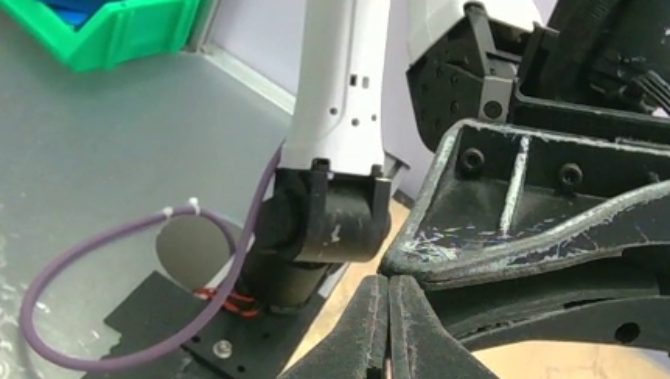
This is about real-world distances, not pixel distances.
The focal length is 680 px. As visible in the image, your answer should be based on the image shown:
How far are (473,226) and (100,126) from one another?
0.541 m

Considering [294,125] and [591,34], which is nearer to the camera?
[591,34]

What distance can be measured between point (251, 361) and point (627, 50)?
0.362 m

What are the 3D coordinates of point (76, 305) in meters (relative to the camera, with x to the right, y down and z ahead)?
(-0.183, 0.083, 0.497)

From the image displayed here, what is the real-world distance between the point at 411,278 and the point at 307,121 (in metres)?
0.359

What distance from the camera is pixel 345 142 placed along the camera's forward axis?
481 millimetres

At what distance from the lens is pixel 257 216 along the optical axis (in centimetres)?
50.9

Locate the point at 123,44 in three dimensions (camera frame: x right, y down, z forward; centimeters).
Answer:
(-20.9, -14.4, 70.1)

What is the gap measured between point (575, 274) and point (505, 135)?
50 mm

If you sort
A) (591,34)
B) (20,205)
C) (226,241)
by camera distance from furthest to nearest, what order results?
(226,241)
(20,205)
(591,34)

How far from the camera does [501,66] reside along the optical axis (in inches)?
12.84

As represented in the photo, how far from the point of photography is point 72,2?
693mm

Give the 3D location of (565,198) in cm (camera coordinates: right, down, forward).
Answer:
(6.7, 0.3, 19.3)

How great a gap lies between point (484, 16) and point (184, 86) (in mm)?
472

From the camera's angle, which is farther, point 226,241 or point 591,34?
point 226,241

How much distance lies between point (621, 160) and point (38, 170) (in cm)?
50.2

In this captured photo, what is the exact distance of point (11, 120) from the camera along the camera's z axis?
0.605 m

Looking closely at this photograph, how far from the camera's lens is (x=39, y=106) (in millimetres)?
631

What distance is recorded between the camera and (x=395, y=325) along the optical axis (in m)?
0.110

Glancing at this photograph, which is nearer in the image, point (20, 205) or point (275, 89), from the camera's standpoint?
point (20, 205)

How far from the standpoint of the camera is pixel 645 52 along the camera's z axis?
25.4cm

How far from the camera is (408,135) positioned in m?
0.808

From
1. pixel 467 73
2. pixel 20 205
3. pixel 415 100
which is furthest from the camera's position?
pixel 20 205
